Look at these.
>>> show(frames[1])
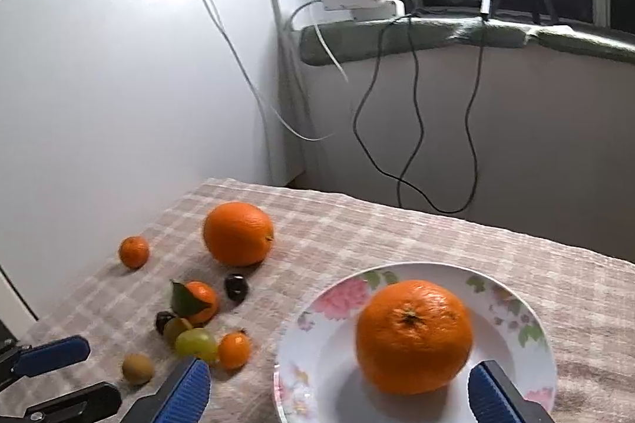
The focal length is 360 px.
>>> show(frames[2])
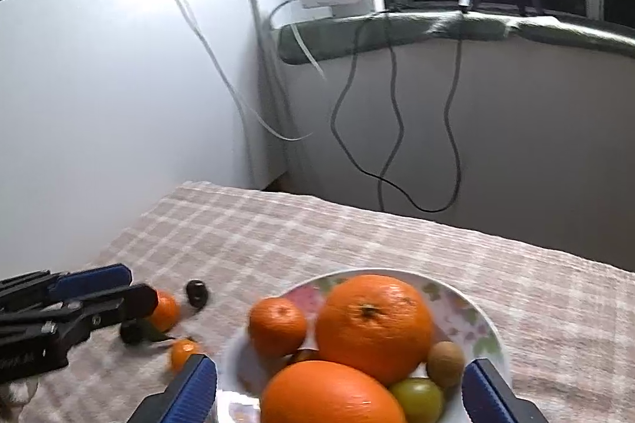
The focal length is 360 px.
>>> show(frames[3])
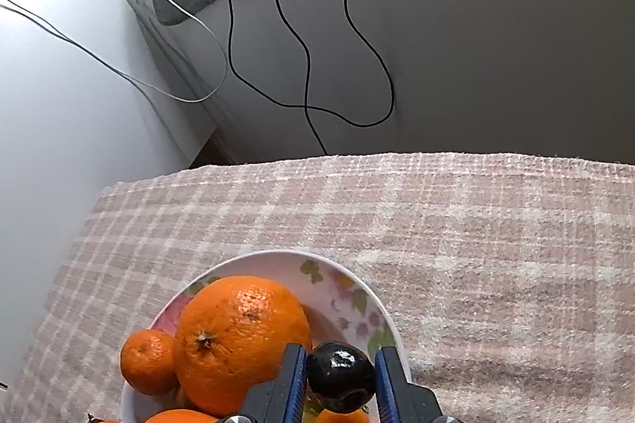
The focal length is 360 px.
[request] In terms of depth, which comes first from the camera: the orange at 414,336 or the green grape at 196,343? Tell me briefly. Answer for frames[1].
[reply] Should be the orange.
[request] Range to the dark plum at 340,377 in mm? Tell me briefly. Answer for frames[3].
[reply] 113 millimeters, roughly.
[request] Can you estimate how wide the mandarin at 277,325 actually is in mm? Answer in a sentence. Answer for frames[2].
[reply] That'd be about 38 millimeters.
